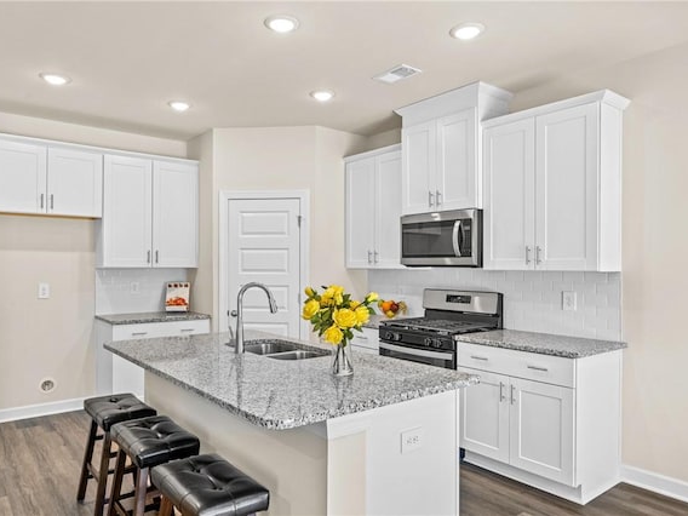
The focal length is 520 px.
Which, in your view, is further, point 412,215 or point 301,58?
point 412,215

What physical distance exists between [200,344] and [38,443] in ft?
6.16

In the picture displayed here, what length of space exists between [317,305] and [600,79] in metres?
2.61

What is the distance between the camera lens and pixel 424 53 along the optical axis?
3209 millimetres

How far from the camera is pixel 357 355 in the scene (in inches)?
107

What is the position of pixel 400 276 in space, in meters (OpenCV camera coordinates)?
(0.52, 0.17, 4.86)

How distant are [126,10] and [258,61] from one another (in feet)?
2.91

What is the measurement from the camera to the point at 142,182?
4.90 metres

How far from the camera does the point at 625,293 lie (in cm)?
333

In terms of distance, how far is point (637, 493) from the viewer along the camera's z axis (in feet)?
10.4

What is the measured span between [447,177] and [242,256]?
2.11 metres

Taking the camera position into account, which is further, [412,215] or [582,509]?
[412,215]

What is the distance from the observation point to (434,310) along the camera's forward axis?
4429 mm

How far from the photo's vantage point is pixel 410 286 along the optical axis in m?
4.77

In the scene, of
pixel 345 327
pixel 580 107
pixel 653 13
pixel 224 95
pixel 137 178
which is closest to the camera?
pixel 345 327

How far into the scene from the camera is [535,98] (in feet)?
12.5

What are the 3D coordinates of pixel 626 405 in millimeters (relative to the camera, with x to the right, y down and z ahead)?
(1771, 922, 3321)

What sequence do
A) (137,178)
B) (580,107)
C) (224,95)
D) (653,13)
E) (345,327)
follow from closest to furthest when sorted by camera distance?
(345,327) < (653,13) < (580,107) < (224,95) < (137,178)

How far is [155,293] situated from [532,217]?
3689 millimetres

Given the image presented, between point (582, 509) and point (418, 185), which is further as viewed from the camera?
point (418, 185)

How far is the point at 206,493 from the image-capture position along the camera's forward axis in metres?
1.78

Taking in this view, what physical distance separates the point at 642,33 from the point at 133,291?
4603 mm

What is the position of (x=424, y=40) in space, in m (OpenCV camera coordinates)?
(0.46, -1.25, 3.02)
